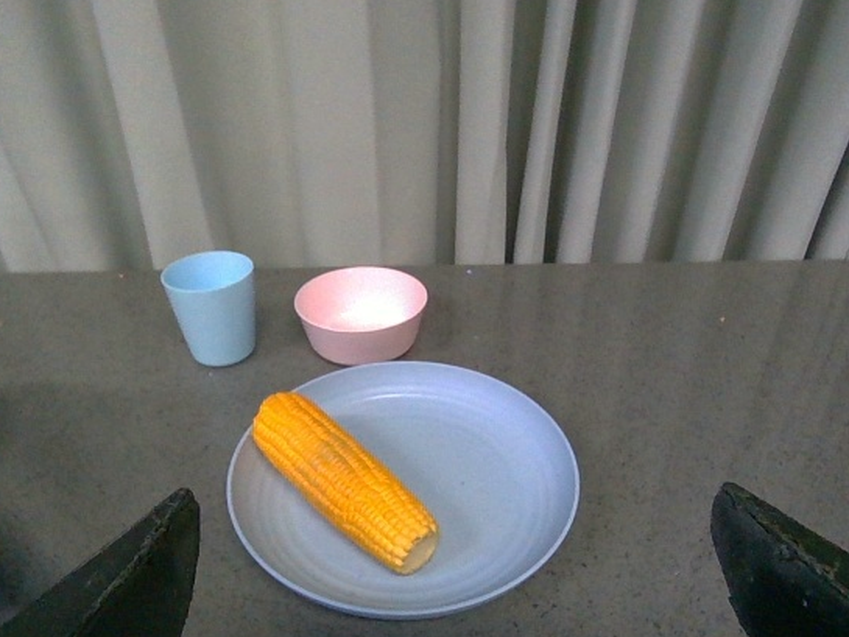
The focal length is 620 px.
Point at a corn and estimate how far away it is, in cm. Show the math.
Location: (345, 482)
Edge pixels: (317, 510), (369, 454)
Size in pixels = √((369 − 317)² + (510 − 454)²) = 76 px
True size ≈ 4.6 cm
Depth = focal length × true size / size in pixels = 620 × 4.6 / 76 = 37.5 cm
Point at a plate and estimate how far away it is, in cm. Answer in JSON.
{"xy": [469, 443], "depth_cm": 45.7}
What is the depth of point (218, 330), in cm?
53.3
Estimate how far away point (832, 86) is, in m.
0.605
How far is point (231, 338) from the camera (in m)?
0.543
